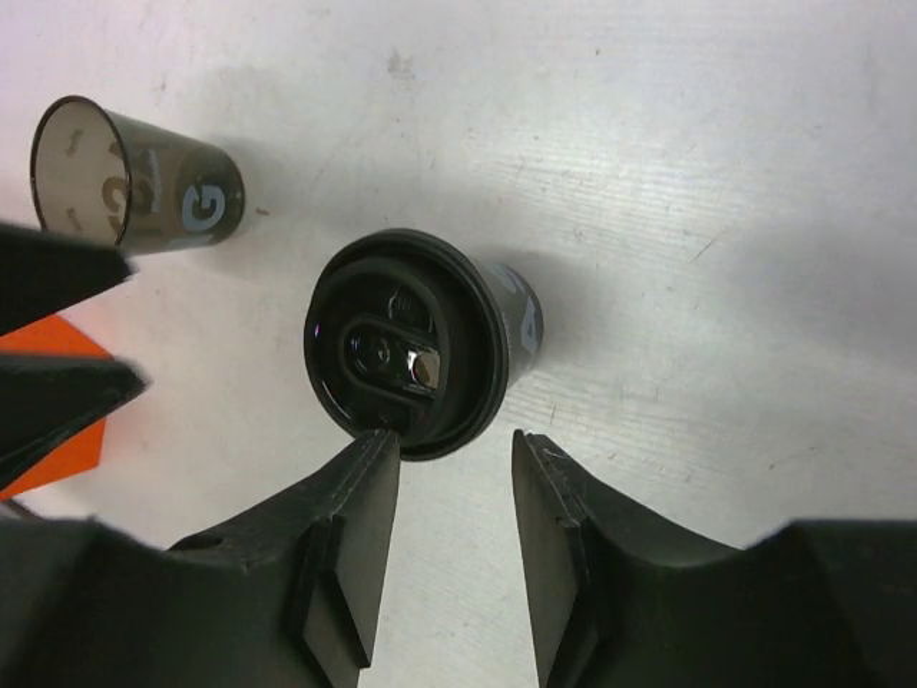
Which way should a wrist camera swing, right or left, to re-center its view from the coffee at column 416, row 344 to the lidless cup at column 136, row 172? Answer: Left
If a hook dragged the lidless cup at column 136, row 172 horizontally until it lined up with the picture's centre, would it move right or left? Answer: Right
Which has less clearance from the photo's top edge, the lidless cup at column 136, row 172 or the coffee at column 416, row 344? Answer: The lidless cup
